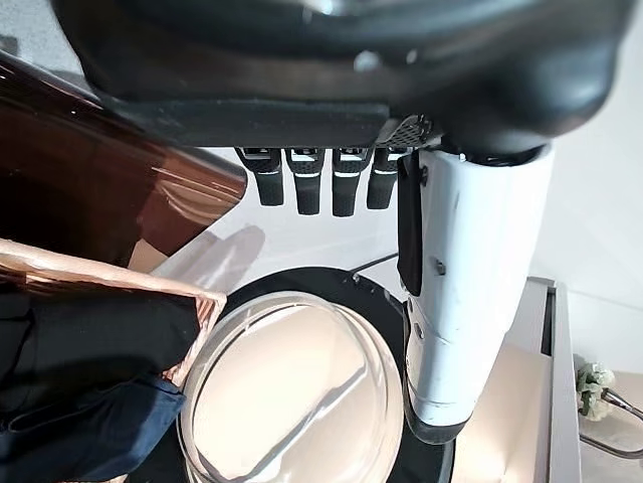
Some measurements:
Give me the depth of point (183, 443). [millimeters] -> ~395 mm
How far does the camera sit from point (129, 136) (millimeters)? -> ~289 mm
Say the depth of point (212, 434). [millimeters] -> ~427 mm
If I'm looking through this camera, how far away is point (390, 366) (millimeters)? -> ~392 mm
